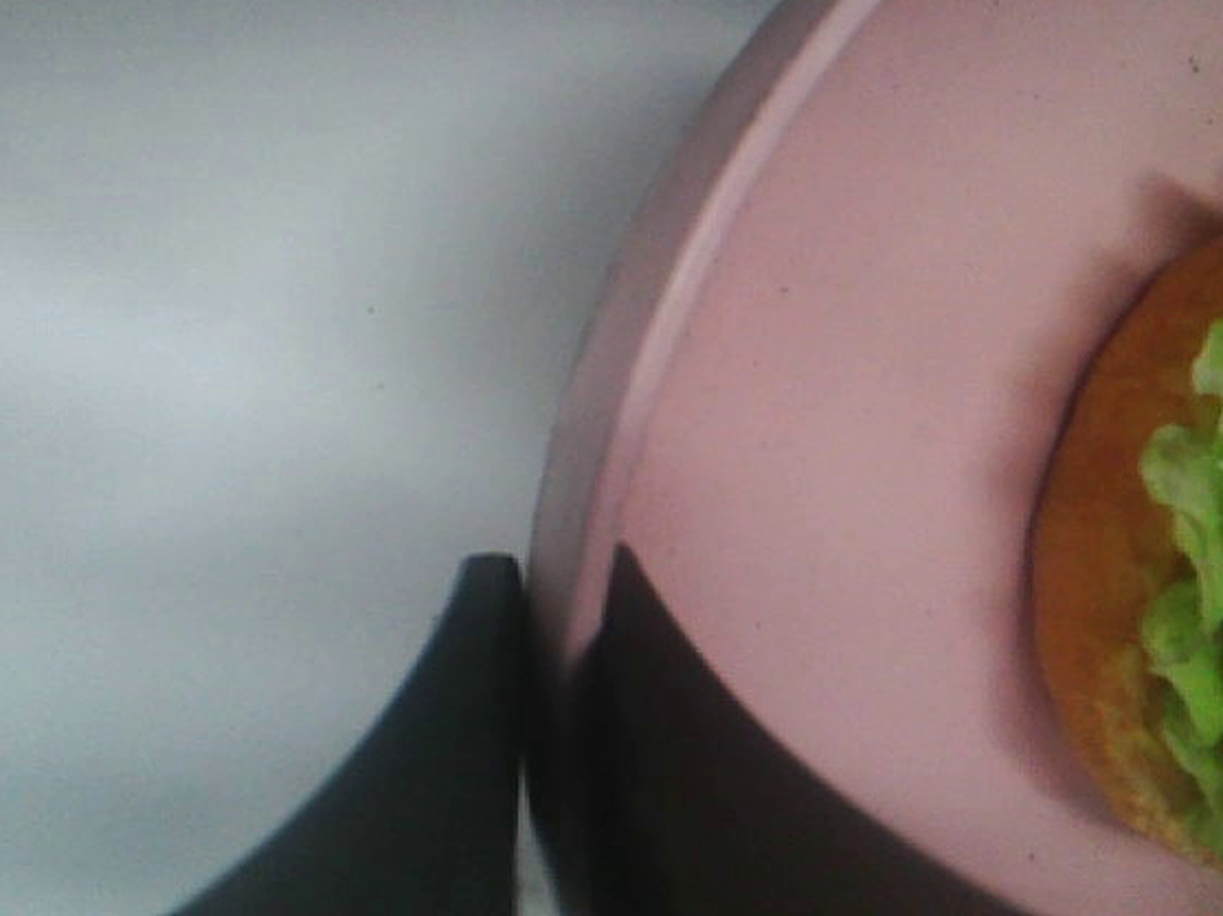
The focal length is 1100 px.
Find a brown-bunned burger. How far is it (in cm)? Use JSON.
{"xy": [1131, 510], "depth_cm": 14.1}
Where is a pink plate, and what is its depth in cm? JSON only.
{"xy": [947, 163], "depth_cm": 13.3}
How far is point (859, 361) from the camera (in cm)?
13.6
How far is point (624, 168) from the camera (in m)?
0.249
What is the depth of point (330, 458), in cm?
22.8
